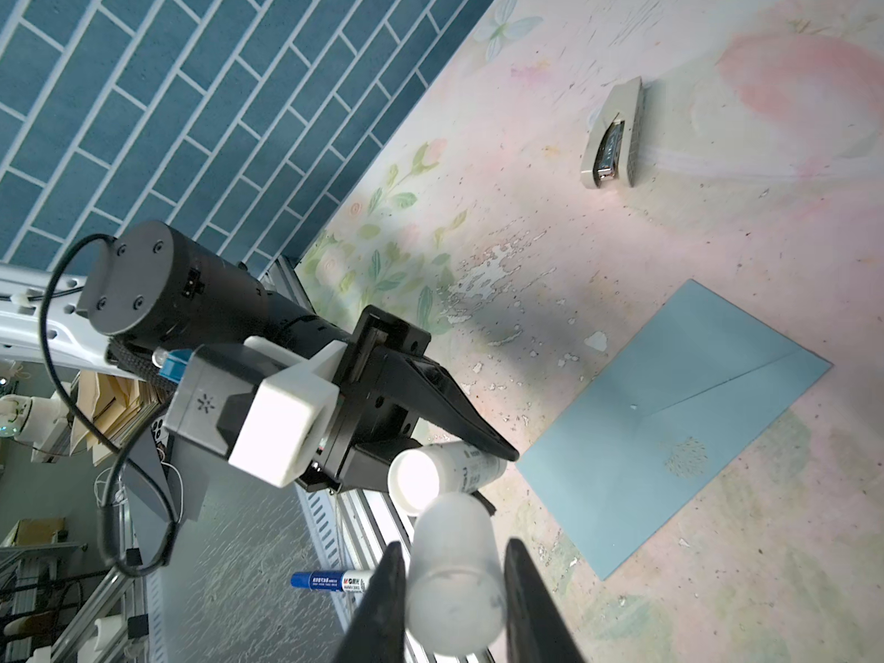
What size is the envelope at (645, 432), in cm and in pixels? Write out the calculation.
True span ≈ 22.1 cm
Edges: (556, 518), (760, 322)
Span in pixels = √((760 - 556)² + (518 - 322)²) = 283 px
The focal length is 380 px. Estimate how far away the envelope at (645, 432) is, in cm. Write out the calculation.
Depth = focal length · true span / span in pixels = 380 · 22.1 / 283 = 29.7 cm
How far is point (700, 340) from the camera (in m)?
0.31
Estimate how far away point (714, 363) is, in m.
0.30
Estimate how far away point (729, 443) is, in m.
0.28
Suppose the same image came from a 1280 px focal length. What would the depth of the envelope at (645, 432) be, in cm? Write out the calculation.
Depth = focal length · true span / span in pixels = 1280 · 22.1 / 283 = 100.0 cm
